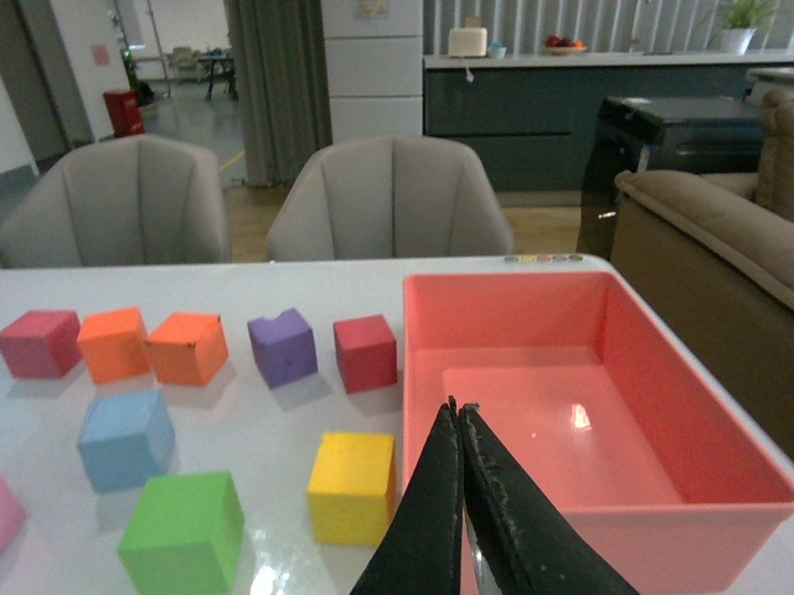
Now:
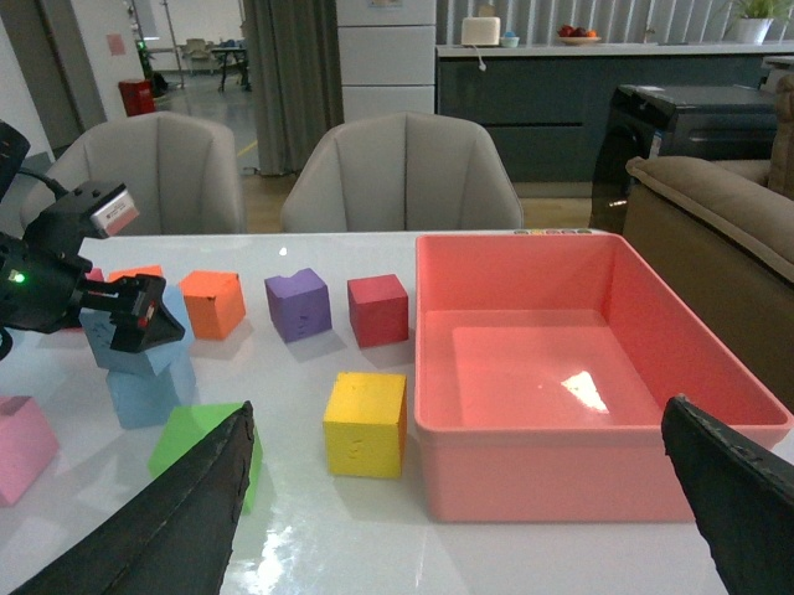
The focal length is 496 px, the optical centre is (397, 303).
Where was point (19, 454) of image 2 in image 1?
out of view
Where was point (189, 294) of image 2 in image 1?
[168, 340]
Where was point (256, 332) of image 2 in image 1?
[239, 376]
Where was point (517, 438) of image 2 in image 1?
hidden
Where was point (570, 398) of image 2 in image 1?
[564, 449]
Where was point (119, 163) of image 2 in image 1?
[99, 188]
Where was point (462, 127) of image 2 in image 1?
[450, 149]
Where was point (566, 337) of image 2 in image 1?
[559, 378]
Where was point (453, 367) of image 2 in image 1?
hidden
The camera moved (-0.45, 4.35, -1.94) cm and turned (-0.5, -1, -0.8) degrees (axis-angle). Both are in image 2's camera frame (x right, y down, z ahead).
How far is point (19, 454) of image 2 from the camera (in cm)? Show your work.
Same point in image 1: out of view, so can't triangulate
Depth by eye ≈ 39.6 cm
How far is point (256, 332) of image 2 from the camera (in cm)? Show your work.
Same point in image 1: (239, 376)
Lens distortion: small
Without the rotation = (239, 376) rotated by (0.5, 1, 0.8) degrees = (248, 369)
Shift in y = 369 - 332 = 37 px
Pixels from centre = 369 - 303 = 66 px
Depth = (focal length × move down - pixels from centre × move ahead) / shift = (496 × 4.35 - 66 × (-1.94)) / 37 = (2157.6 - (-128.04)) / 37 = 2285.64 / 37 = 61.8 cm
